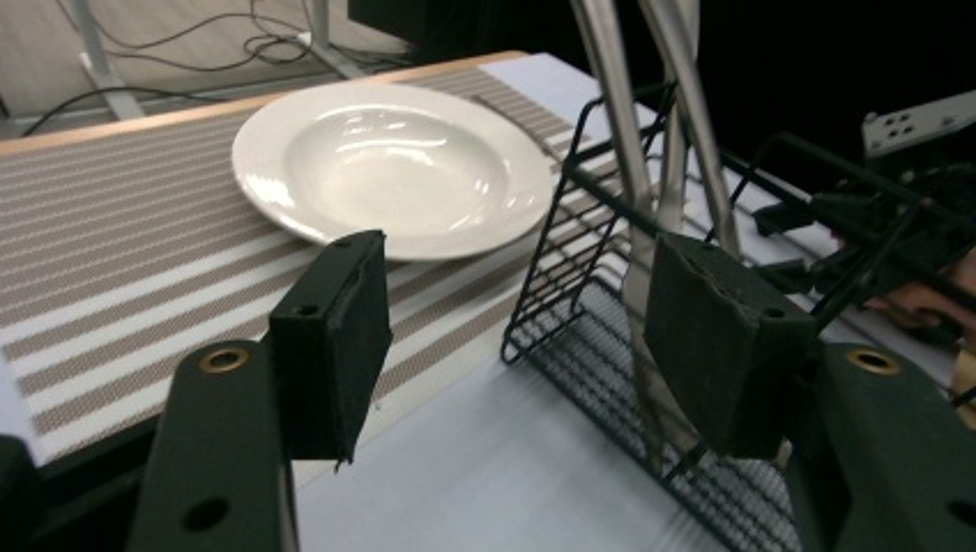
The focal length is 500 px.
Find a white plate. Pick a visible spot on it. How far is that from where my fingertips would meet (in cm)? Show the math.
Where the fingertips would meet: pixel (509, 254), depth ≈ 10.8 cm
White plate: pixel (392, 157), depth ≈ 38.3 cm
Forward = object depth − fingertip depth = 38.3 − 10.8 = 27.5 cm
Right of the fingertips ≈ -7.8 cm
Down from the fingertips ≈ -8.7 cm
Distance = √(forward² + right² + down²) = √(27.5² + (-7.8)² + (-8.7)²) = 29.9 cm
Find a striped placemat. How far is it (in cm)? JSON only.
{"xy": [150, 270], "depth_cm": 27.3}
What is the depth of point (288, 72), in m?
1.875
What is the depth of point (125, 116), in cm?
141.8
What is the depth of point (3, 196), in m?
0.291
